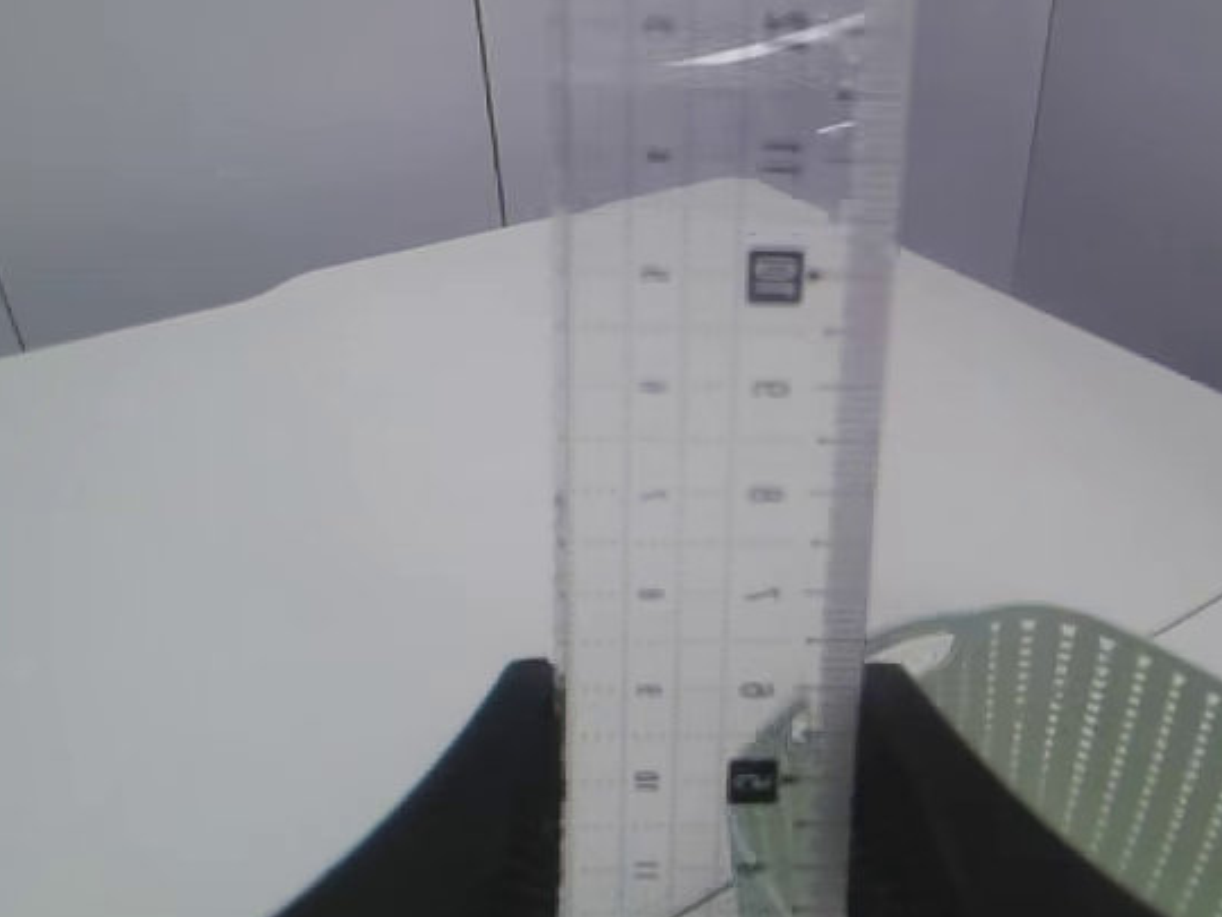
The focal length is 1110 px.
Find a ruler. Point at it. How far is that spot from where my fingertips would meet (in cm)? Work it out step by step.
Where the fingertips would meet: at (704, 746), depth ≈ 12.0 cm
Ruler: at (736, 75), depth ≈ 9.3 cm
Ahead = object depth - fingertip depth = 9.3 - 12.0 = -2.7 cm
Right of the fingertips ≈ 0.2 cm
Down from the fingertips ≈ -6.3 cm
Total distance = √(ahead² + right² + down²) = √((-2.7)² + 0.2² + (-6.3)²) = 6.9 cm
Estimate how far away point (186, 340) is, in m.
0.72
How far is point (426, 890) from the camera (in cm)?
7.7
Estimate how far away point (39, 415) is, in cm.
64.2
